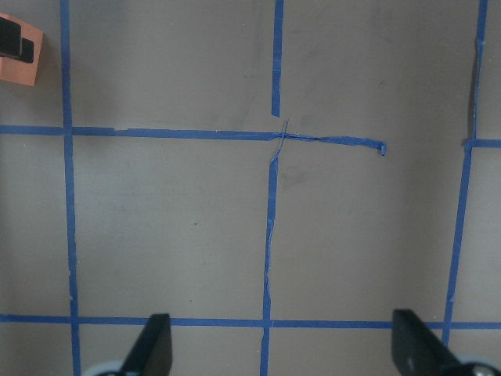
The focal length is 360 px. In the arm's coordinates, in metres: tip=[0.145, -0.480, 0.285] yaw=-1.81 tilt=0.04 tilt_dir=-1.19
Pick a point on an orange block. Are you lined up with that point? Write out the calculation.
Orange block: pixel (14, 70)
Spot straight below the gripper: (256, 217)
Error right in the picture ~ -0.254 m
Error up in the picture ~ 0.171 m
Picture right, in the arm's axes = (cos(yaw), sin(yaw)) = (cos(-1.81), sin(-1.81)) = (-0.237, -0.972)
Picture up, in the arm's axes = (-sin(yaw), cos(yaw)) = (0.972, -0.237)
Move = error right * picture right + error up * picture up = -0.254 * (-0.237, -0.972) + 0.171 * (0.972, -0.237) = (0.226, 0.206) m
New position = tip + move = (0.145, -0.480) + (0.226, 0.206) = (0.371, -0.274) m
Distance to move = sqrt(0.226**2 + 0.206**2) = 0.306 m
Lined up (within 0.02 m)? 0.306 >= 0.02, so no
